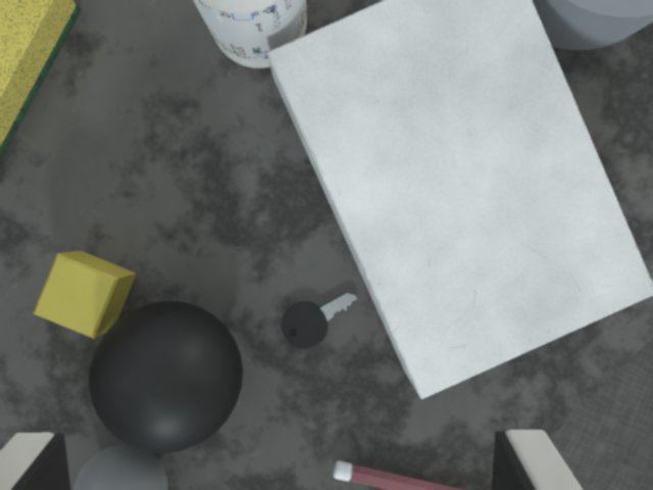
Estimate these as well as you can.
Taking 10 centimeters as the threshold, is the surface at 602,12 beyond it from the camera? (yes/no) yes
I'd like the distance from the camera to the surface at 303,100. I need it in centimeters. Its depth is about 25.2 centimeters.
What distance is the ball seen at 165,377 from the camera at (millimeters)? Estimated at 239 millimeters.
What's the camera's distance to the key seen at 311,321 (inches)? Looks like 11.9 inches.
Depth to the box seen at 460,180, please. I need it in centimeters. About 25.4 centimeters from the camera.
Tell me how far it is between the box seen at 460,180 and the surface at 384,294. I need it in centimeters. My estimate is 5.8 centimeters.
